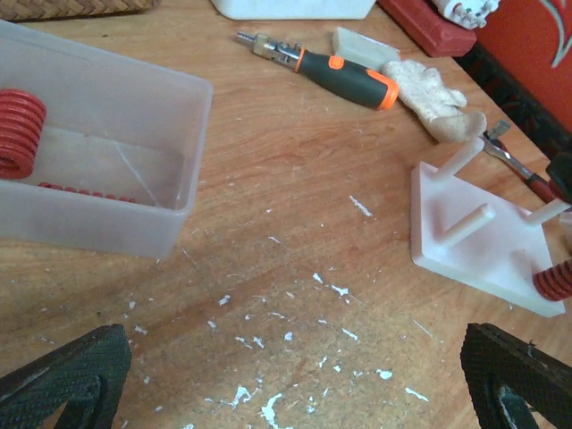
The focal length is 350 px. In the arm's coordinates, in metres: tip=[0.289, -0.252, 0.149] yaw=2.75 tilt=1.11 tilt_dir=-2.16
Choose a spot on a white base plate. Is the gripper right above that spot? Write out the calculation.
White base plate: pixel (497, 259)
Spot straight below the gripper: (212, 407)
Offset right in the picture ≈ 0.249 m
Offset up in the picture ≈ 0.132 m
Picture right, in the arm's axes = (cos(yaw), sin(yaw)) = (cos(2.75), sin(2.75)) = (-0.924, 0.382)
Picture up, in the arm's axes = (-sin(yaw), cos(yaw)) = (-0.382, -0.924)
Move = offset right × picture right + offset up × picture up = 0.249 × (-0.924, 0.382) + 0.132 × (-0.382, -0.924) = (-0.281, -0.027) m
Goal = tip + move = (0.289, -0.252) + (-0.281, -0.027) = (0.008, -0.279) m
Length of the move = √((-0.281)² + (-0.027)²) = 0.282 m
Lined up (within 0.02 m)? 0.282 ≥ 0.02, so no
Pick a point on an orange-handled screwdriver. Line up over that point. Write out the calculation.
Orange-handled screwdriver: pixel (358, 84)
Spot straight below the gripper: (212, 407)
Offset right in the picture ≈ 0.111 m
Offset up in the picture ≈ 0.312 m
Picture right, in the arm's axes = (cos(yaw), sin(yaw)) = (cos(2.75), sin(2.75)) = (-0.924, 0.382)
Picture up, in the arm's axes = (-sin(yaw), cos(yaw)) = (-0.382, -0.924)
Move = offset right × picture right + offset up × picture up = 0.111 × (-0.924, 0.382) + 0.312 × (-0.382, -0.924) = (-0.222, -0.246) m
Goal = tip + move = (0.289, -0.252) + (-0.222, -0.246) = (0.067, -0.498) m
Length of the move = √((-0.222)² + (-0.246)²) = 0.331 m
Lined up before moving (within 0.02 m)? 0.331 ≥ 0.02, so no
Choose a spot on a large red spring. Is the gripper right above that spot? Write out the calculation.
Large red spring: pixel (22, 111)
Spot straight below the gripper: (212, 407)
Offset right in the picture ≈ -0.145 m
Offset up in the picture ≈ 0.153 m
Picture right, in the arm's axes = (cos(yaw), sin(yaw)) = (cos(2.75), sin(2.75)) = (-0.924, 0.382)
Picture up, in the arm's axes = (-sin(yaw), cos(yaw)) = (-0.382, -0.924)
Move = offset right × picture right + offset up × picture up = -0.145 × (-0.924, 0.382) + 0.153 × (-0.382, -0.924) = (0.076, -0.197) m
Goal = tip + move = (0.289, -0.252) + (0.076, -0.197) = (0.365, -0.449) m
Length of the move = √(0.076² + (-0.197)²) = 0.211 m
Lined up (within 0.02 m)? 0.211 ≥ 0.02, so no
